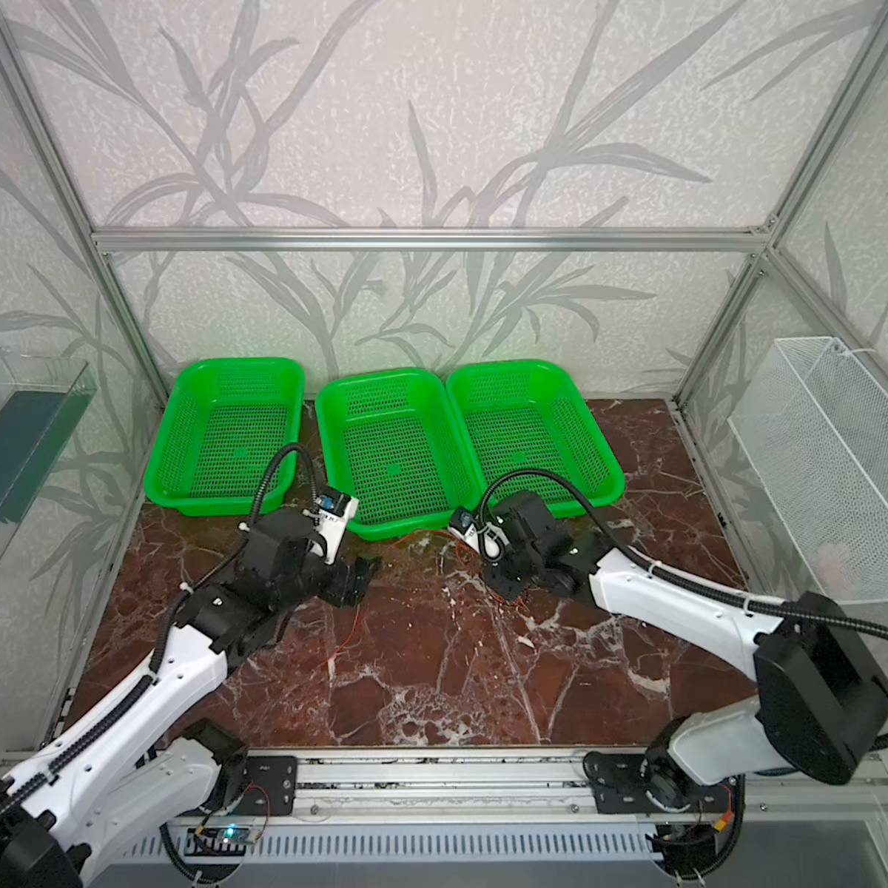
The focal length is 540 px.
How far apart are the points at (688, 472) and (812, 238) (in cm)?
46.3
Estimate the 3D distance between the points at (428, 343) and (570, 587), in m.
0.684
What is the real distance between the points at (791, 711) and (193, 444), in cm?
104.8
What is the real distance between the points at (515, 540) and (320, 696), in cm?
40.6
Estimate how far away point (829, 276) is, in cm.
87.1
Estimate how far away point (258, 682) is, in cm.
84.8
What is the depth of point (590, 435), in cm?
106.8
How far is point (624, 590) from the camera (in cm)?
57.7
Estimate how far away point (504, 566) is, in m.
0.769
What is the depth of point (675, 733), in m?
0.658
